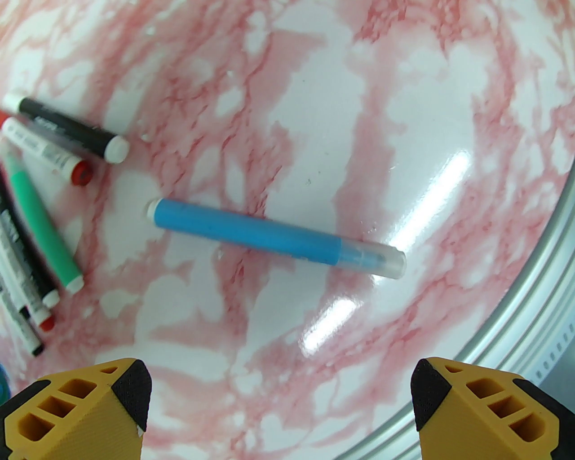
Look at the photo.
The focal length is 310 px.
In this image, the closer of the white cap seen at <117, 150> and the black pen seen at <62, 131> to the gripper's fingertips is the white cap.
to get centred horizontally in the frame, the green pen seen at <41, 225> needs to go right.
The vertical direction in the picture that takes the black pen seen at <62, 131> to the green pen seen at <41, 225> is down.
